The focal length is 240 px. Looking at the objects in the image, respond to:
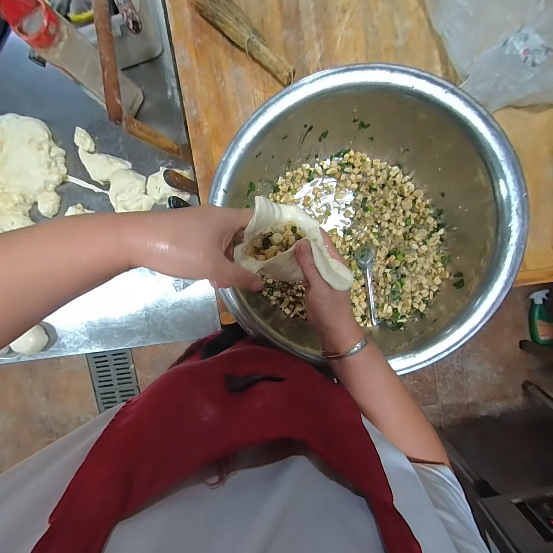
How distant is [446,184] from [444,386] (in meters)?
1.367

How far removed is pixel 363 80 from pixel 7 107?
33.11 inches

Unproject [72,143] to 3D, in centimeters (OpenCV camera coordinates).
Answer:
(-49.5, -32.3, 57.5)

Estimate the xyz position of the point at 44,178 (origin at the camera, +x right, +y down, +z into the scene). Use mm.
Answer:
(-568, -240, 579)

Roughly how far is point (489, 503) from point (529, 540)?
11.2cm

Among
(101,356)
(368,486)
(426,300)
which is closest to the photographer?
(368,486)

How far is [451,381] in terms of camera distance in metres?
1.337

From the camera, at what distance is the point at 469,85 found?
1.311 feet

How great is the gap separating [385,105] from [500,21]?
12.72 inches

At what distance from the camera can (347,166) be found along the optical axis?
49.1 centimetres

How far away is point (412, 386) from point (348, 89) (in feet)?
4.932

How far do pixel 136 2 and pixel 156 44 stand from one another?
0.269ft

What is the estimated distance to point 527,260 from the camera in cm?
50.5

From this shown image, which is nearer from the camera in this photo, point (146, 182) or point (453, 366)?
point (146, 182)

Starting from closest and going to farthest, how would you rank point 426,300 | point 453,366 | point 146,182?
point 426,300 < point 146,182 < point 453,366

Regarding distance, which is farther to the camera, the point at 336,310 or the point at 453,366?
the point at 453,366

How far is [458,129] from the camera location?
356mm

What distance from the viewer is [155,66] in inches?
21.55

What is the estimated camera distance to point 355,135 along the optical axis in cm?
45.1

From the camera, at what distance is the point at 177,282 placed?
0.588m

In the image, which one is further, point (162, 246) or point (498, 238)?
point (498, 238)

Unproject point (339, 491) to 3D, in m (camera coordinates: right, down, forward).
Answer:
(0.047, 0.159, 0.175)

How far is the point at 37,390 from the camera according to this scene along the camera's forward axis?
1.680 metres
